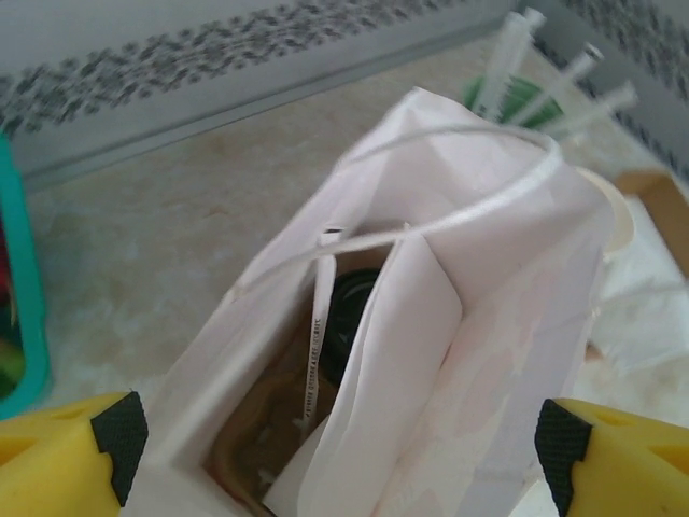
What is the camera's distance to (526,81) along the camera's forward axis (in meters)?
0.406

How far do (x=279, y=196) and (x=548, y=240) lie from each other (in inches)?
12.67

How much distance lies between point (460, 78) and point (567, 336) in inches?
21.77

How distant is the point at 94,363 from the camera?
383 millimetres

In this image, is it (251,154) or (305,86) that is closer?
(251,154)

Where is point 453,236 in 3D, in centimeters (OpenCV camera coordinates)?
(8.0, -1.7, 29.0)

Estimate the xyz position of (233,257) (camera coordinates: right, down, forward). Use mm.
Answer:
(-111, -4, 450)

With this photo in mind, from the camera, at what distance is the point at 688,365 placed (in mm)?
464

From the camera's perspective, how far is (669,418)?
0.433 m

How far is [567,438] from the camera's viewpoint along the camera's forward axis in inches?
3.29

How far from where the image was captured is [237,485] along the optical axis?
318 millimetres

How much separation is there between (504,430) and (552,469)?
114 millimetres

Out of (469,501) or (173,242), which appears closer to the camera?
(469,501)

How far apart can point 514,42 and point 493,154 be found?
226mm

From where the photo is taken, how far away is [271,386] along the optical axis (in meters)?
0.367

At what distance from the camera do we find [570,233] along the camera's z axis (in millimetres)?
227

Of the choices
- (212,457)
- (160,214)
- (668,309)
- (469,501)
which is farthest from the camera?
(160,214)
